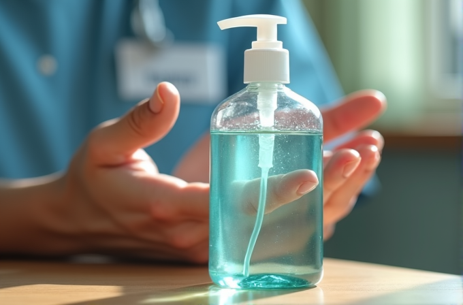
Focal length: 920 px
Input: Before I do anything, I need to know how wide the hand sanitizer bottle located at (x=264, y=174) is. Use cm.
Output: 6.2 cm.
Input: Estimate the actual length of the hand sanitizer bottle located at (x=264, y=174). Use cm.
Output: 15.4 cm.
